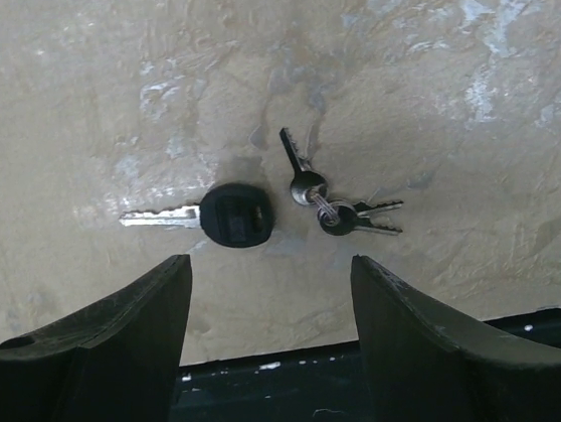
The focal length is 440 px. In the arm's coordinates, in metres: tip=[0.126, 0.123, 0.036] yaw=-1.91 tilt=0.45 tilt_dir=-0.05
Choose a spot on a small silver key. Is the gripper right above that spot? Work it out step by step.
Small silver key: pixel (310, 185)
Going straight down, the gripper lands at: (280, 231)
Gap right in the picture ≈ 0.012 m
Gap up in the picture ≈ 0.021 m
Picture right, in the arm's axes = (cos(yaw), sin(yaw)) = (cos(-1.91), sin(-1.91)) = (-0.333, -0.943)
Picture up, in the arm's axes = (-sin(yaw), cos(yaw)) = (0.943, -0.333)
Move = gap right × picture right + gap up × picture up = 0.012 × (-0.333, -0.943) + 0.021 × (0.943, -0.333) = (0.016, -0.018) m
Target = tip + move = (0.126, 0.123) + (0.016, -0.018) = (0.142, 0.105) m
Distance to move = √(0.016² + (-0.018)²) = 0.024 m
Lined up (within 0.02 m)? 0.024 ≥ 0.02, so no
